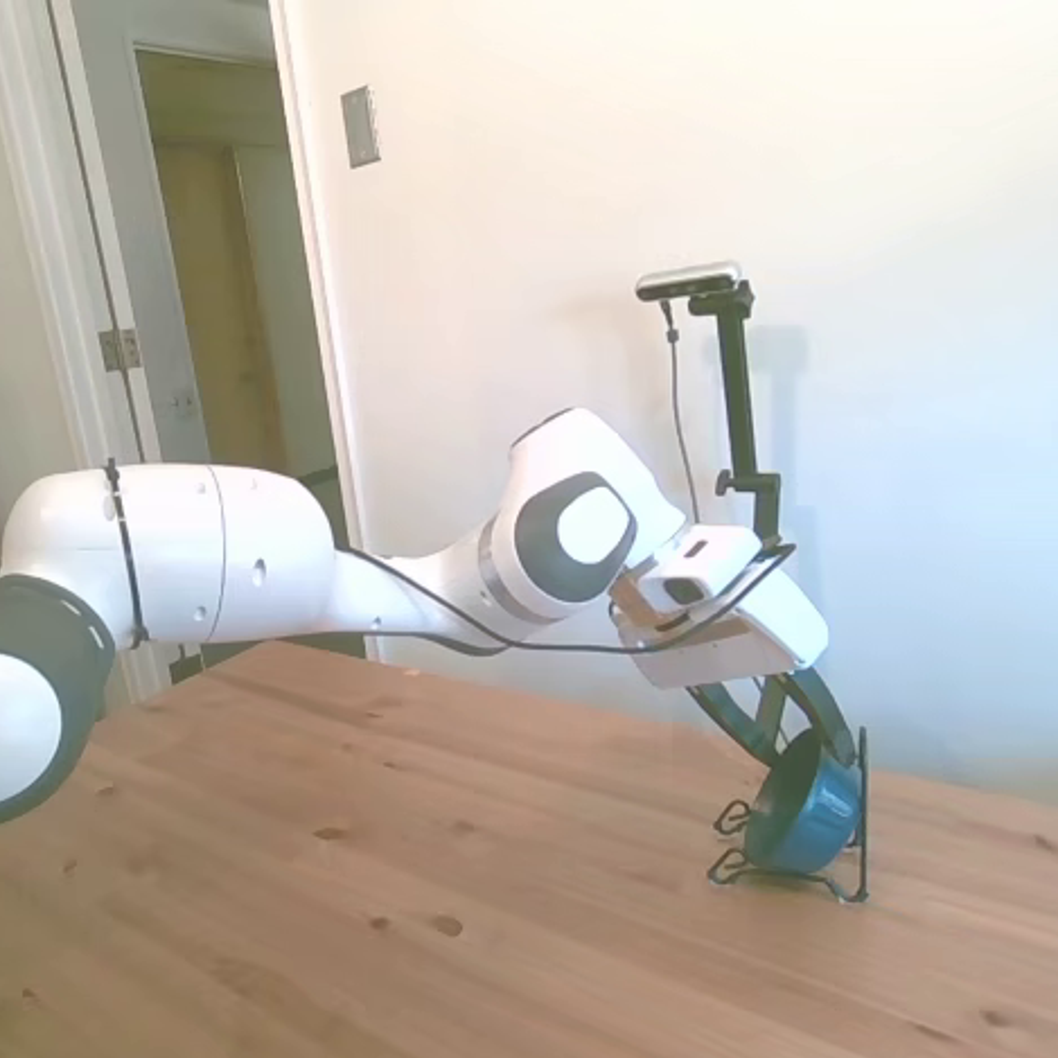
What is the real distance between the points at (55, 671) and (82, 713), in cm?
2.6
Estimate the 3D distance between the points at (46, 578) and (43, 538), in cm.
2.2
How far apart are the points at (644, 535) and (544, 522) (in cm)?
10.4
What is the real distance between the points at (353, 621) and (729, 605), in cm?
27.0
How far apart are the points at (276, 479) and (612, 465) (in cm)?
27.5
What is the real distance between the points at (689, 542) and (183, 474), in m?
0.383
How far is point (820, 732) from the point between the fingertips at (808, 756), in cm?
5.9
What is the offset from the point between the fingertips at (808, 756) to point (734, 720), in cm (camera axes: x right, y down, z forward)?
-4.7, -2.2, 3.4
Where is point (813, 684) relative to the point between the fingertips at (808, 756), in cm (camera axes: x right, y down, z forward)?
-2.1, -6.7, -5.3
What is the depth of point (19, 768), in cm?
39.4
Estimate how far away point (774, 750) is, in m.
0.748
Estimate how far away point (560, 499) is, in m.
0.615
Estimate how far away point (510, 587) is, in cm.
62.4
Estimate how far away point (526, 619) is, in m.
0.646
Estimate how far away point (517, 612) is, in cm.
64.0
